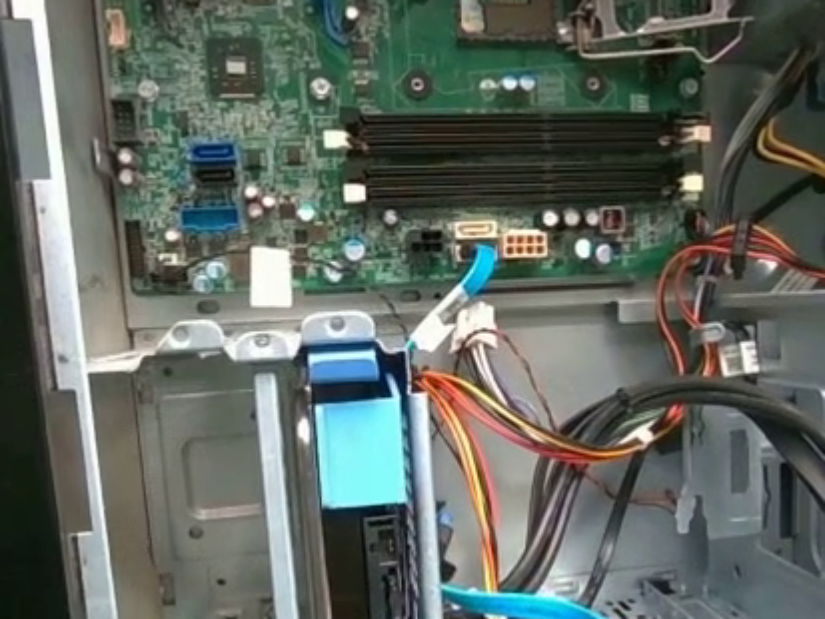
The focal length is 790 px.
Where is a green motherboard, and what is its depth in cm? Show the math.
Pixel: (356, 100)
Edges: (110, 110), (698, 102)
Size in the image = sqrt((698 - 110)^2 + (110 - 102)^2) = 588 px
True size: about 24.6 cm
Depth = focal length * true size / size in the image = 790 * 24.6 / 588 = 33.1 cm
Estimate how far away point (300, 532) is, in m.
0.208
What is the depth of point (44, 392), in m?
0.169
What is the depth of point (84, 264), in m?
0.273
